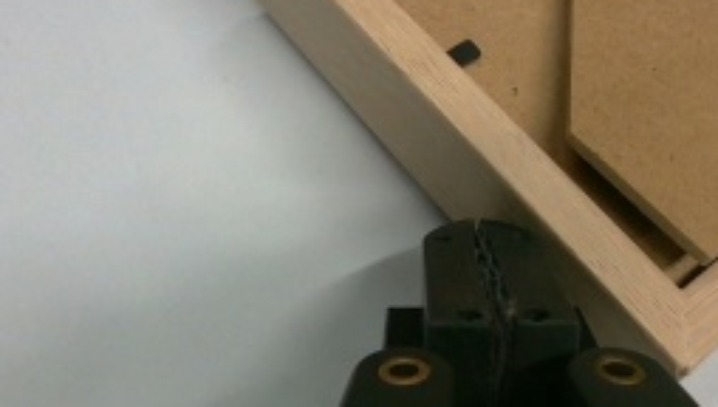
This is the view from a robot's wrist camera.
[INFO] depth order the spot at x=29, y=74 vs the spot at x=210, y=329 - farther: The spot at x=29, y=74
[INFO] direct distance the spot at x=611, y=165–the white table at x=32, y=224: 0.111 m
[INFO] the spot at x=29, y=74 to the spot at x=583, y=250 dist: 0.125 m
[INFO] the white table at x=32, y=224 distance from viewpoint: 0.125 m
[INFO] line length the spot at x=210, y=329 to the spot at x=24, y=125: 0.063 m
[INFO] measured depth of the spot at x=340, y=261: 0.122 m
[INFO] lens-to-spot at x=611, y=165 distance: 0.109 m
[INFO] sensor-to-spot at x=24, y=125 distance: 0.137 m
